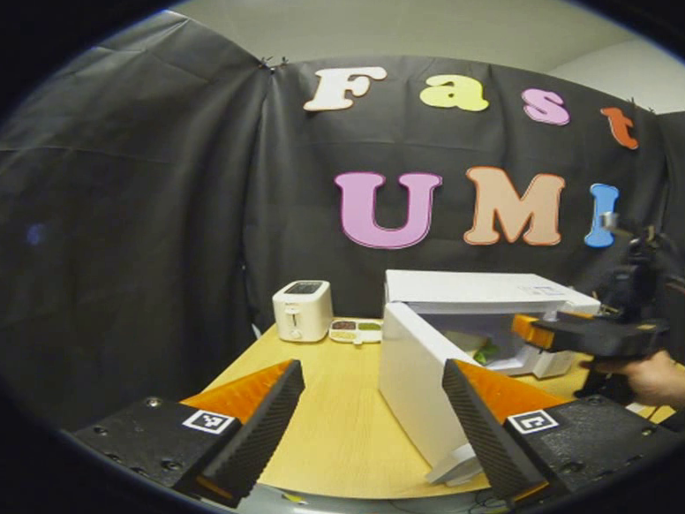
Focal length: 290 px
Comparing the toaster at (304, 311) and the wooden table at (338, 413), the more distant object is the toaster.
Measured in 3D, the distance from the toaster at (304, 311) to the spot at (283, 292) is 9.7 centimetres.
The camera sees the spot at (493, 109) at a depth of 69.6 centimetres.
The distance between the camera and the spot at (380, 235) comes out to 82.7 centimetres.
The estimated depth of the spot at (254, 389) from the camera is 10.7 centimetres.
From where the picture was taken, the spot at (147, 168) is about 53.1 centimetres away.
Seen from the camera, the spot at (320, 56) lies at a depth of 76.3 centimetres.
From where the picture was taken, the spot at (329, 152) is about 80.6 centimetres away.
